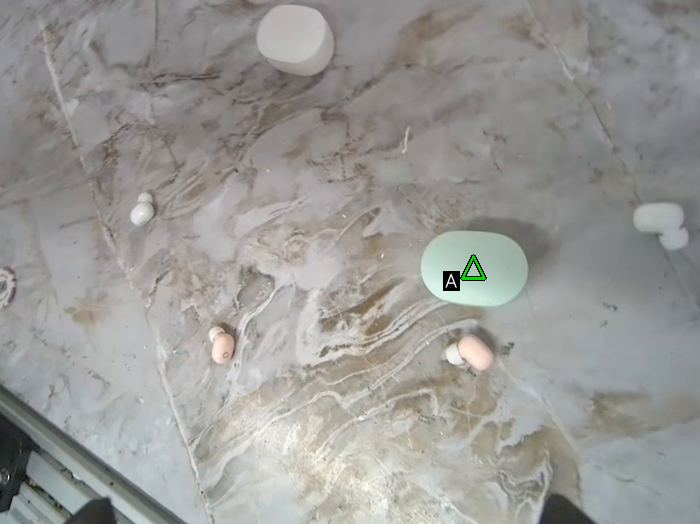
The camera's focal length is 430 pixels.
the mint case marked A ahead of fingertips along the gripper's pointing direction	16 cm
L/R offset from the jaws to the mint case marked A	right 9 cm
